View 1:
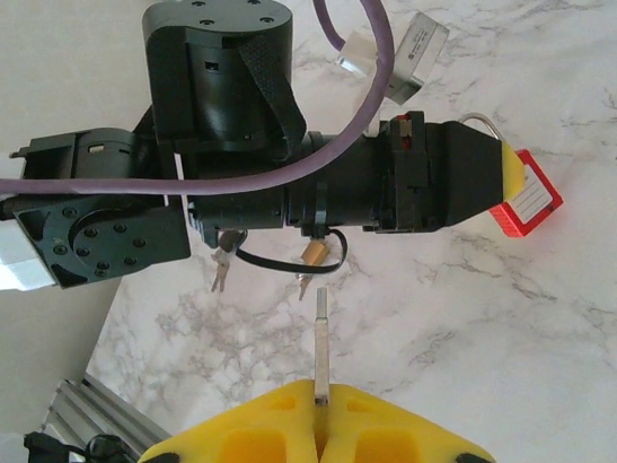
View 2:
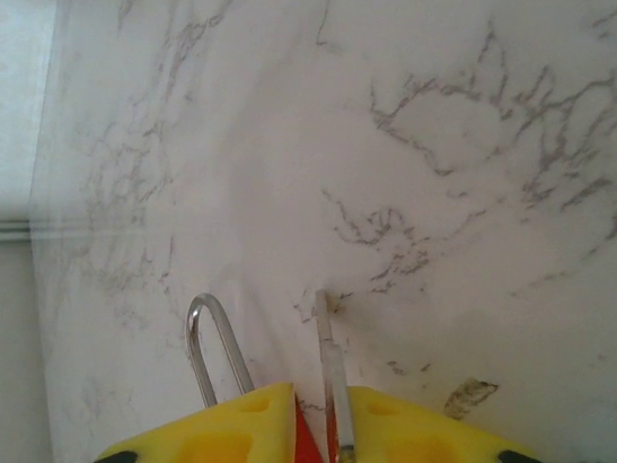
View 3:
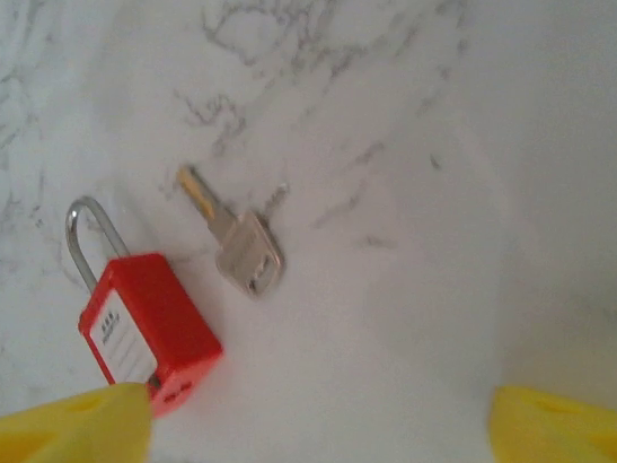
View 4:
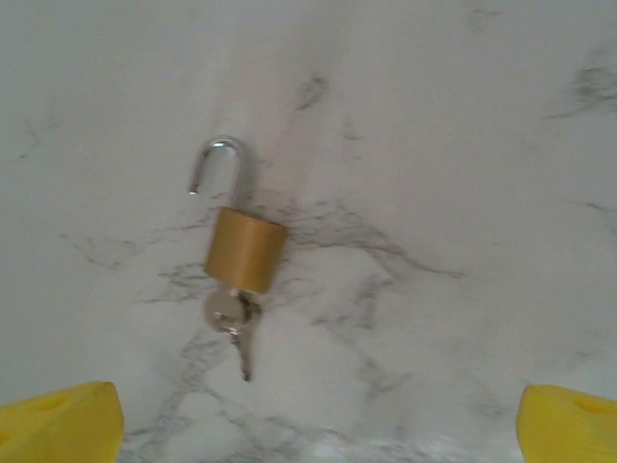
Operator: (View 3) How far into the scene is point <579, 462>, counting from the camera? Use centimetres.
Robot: 6 centimeters
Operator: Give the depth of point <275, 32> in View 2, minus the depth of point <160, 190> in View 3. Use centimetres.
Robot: -3 centimeters
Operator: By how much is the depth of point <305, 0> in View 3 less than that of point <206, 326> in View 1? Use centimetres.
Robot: 41 centimeters
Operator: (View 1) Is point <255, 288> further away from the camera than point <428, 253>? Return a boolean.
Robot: true
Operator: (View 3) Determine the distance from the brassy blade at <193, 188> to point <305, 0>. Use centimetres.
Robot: 7 centimeters
